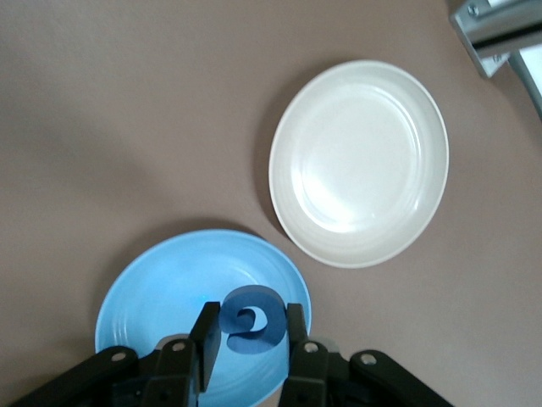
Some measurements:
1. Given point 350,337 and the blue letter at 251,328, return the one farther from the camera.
point 350,337
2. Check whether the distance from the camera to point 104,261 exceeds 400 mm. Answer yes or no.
No.
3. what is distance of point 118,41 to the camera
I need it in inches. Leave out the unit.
10.2
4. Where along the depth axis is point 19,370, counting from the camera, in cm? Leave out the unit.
28.7
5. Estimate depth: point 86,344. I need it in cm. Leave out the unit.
29.9
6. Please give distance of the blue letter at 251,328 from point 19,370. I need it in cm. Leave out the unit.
26.6
